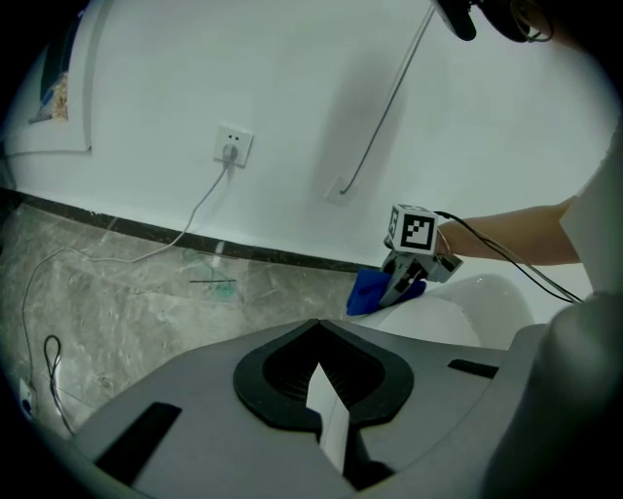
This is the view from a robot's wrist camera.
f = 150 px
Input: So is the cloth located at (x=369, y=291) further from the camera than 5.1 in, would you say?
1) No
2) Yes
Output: 2
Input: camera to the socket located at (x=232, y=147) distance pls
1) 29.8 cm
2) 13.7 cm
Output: 1
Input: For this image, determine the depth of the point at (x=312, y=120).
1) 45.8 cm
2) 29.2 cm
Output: 2
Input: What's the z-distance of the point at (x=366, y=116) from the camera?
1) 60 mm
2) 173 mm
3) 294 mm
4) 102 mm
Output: 3
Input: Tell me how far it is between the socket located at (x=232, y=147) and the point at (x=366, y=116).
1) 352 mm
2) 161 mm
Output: 1
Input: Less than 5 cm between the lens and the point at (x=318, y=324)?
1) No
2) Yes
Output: 1
